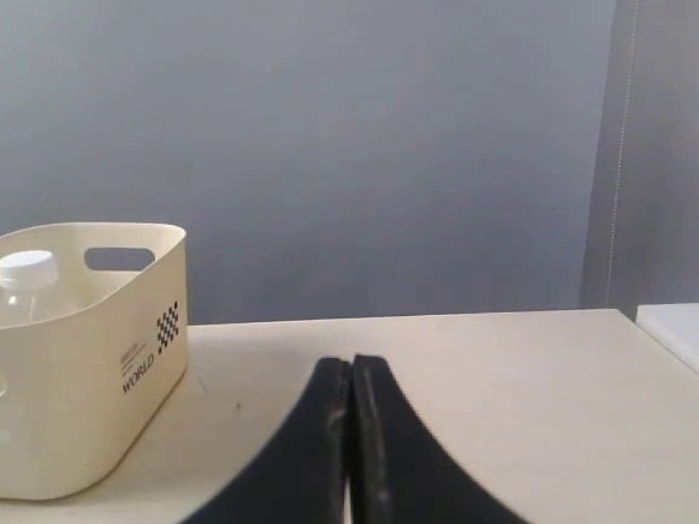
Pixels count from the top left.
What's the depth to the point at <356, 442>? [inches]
Estimated at 3.7 inches.
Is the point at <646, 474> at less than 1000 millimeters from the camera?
yes
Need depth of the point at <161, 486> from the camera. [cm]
It's roughly 44.9 centimeters from the lens.
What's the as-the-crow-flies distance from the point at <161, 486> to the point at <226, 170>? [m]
Around 0.511 meters, point to point.
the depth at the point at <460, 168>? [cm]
85.8 centimeters.
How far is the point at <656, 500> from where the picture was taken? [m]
0.418 meters or so.
